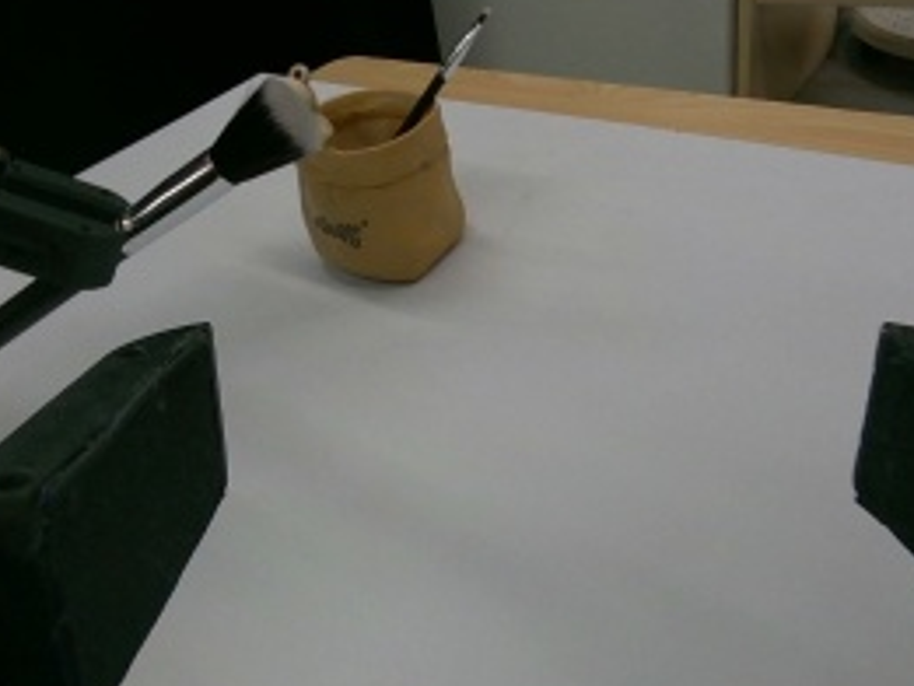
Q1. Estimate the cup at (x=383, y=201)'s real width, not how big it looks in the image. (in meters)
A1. 0.078 meters

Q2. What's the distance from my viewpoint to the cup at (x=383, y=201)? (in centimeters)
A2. 35.9 centimeters

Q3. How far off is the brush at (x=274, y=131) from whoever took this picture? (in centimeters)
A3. 22.5 centimeters

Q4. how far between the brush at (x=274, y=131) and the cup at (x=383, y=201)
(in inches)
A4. 5.3 inches

